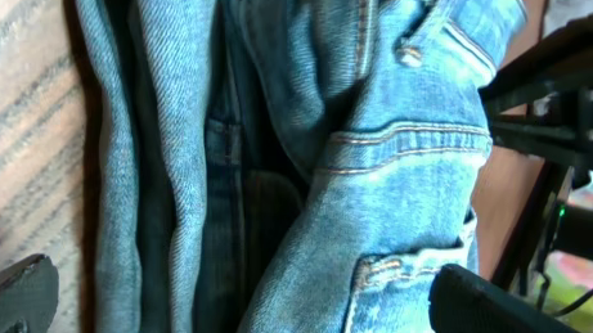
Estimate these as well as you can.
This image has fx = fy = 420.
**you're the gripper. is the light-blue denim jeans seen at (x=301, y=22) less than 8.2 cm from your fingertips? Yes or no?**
Yes

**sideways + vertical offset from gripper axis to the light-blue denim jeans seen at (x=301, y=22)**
1.4 cm to the right, 5.1 cm up

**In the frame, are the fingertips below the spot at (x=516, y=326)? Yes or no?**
No

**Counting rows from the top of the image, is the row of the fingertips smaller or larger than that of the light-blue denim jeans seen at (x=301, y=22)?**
Larger

